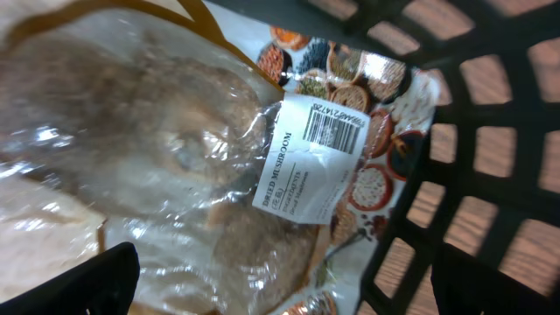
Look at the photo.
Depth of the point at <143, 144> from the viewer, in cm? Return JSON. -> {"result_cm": 13.7}
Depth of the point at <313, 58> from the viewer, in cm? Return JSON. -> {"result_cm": 15.3}
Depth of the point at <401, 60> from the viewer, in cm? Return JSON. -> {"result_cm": 16.2}
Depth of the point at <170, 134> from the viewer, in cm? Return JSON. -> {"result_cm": 13.7}
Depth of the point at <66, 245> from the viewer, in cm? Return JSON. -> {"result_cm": 14.0}
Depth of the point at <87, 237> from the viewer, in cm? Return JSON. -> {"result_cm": 14.0}
